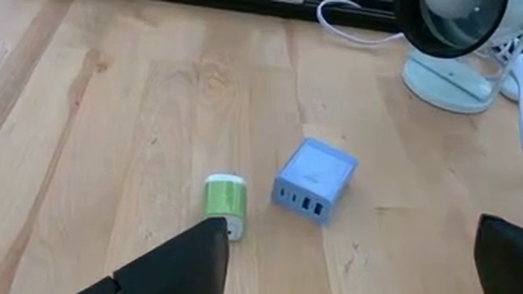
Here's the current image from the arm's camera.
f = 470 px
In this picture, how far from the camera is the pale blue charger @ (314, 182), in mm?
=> 330 mm
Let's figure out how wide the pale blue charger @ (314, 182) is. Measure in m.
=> 0.045 m
